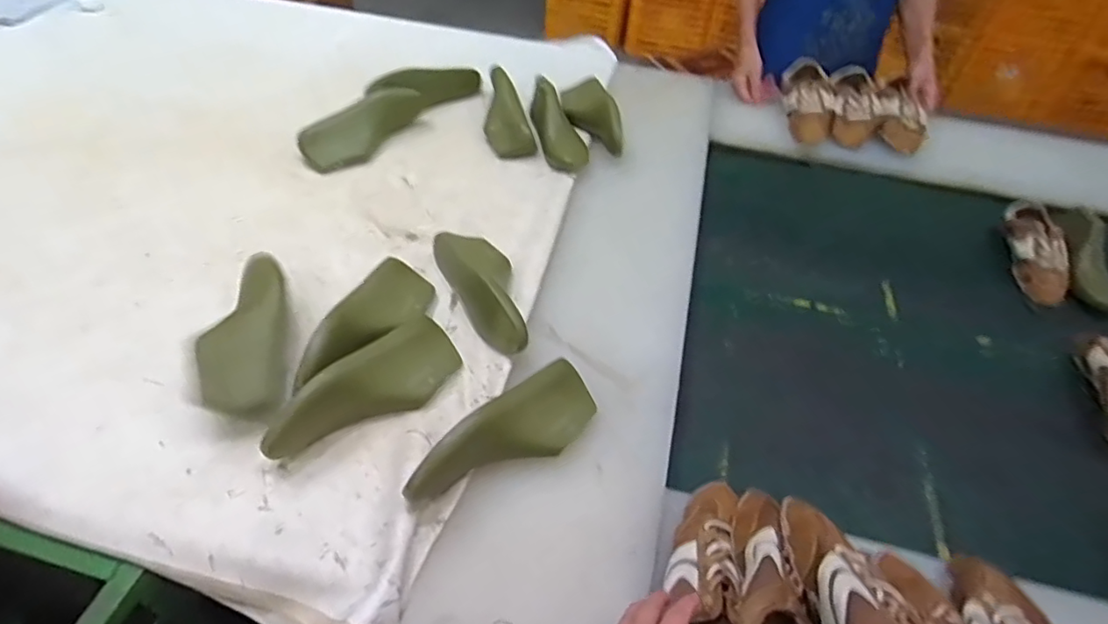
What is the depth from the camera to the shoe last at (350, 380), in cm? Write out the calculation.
Opposite edges: (261, 448), (452, 343)
True size across the line of sight ≈ 26.8 cm
Apparent size = √((452 − 261)² + (448 − 343)²) = 218 px
Focal length ≈ 590 px
Distance from the camera = focal length × true size / apparent size = 590 × 26.8 / 218 = 72.5 cm
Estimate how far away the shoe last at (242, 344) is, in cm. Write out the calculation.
Opposite edges: (254, 254), (254, 415)
True size across the line of sight ≈ 20.9 cm
Apparent size = 415 − 254 = 161 px
Distance from the camera = focal length × true size / apparent size = 590 × 20.9 / 161 = 76.6 cm
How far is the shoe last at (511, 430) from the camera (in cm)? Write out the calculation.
Opposite edges: (405, 497), (586, 386)
True size across the line of sight ≈ 24.8 cm
Apparent size = √((586 − 405)² + (497 − 386)²) = 212 px
Distance from the camera = focal length × true size / apparent size = 590 × 24.8 / 212 = 69.0 cm
